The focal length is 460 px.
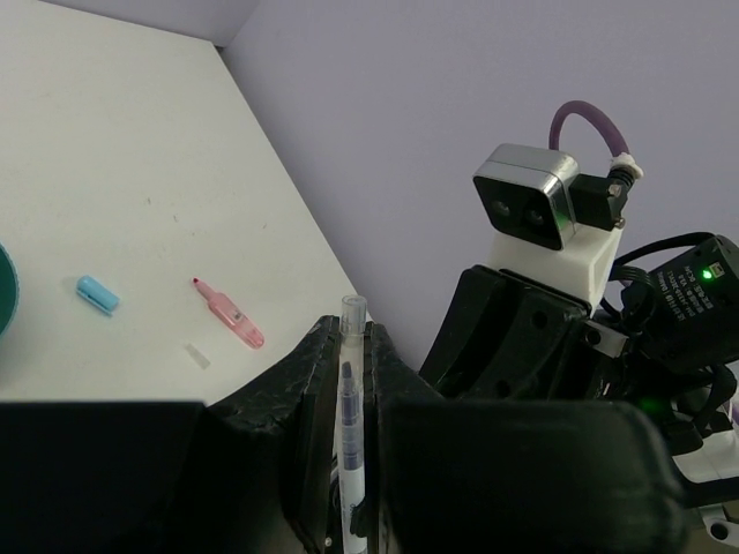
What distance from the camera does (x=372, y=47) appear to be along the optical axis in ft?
2.363

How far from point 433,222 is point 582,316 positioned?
0.570 m

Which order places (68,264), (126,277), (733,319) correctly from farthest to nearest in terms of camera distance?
(126,277), (68,264), (733,319)

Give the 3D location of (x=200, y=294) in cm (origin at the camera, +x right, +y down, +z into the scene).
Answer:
(-20.7, 1.7, 55.3)

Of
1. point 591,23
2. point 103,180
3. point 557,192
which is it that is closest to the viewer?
point 557,192

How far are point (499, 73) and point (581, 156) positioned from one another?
166 millimetres

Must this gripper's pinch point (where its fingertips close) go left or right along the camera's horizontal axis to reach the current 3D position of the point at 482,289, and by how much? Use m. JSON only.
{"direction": "right", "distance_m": 0.058}

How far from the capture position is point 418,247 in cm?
77.4

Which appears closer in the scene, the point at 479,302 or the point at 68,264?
the point at 479,302

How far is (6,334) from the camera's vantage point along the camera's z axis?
0.387 m

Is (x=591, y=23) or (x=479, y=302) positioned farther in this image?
(x=591, y=23)

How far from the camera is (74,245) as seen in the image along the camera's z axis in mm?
465

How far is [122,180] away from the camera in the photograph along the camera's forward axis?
0.543m

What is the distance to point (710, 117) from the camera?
21.63 inches

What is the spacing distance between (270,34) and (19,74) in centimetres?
41.9

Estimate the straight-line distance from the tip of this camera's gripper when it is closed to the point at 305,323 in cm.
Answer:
52.8

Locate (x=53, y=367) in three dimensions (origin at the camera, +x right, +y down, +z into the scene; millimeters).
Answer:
(-284, 78, 403)

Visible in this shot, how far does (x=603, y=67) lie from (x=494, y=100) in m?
0.143

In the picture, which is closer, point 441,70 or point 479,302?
point 479,302

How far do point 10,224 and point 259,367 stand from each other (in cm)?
29.6

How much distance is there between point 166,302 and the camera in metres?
0.515

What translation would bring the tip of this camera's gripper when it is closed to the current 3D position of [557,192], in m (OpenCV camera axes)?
(0.083, -0.053, 0.036)

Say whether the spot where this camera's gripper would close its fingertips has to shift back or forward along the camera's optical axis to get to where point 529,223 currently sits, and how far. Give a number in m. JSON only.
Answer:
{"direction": "forward", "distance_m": 0.056}

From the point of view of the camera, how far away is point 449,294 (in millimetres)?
770

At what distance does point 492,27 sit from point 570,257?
0.561 m

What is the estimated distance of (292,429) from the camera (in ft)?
0.192

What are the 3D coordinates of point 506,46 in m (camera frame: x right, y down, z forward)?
(0.192, -0.330, 0.633)
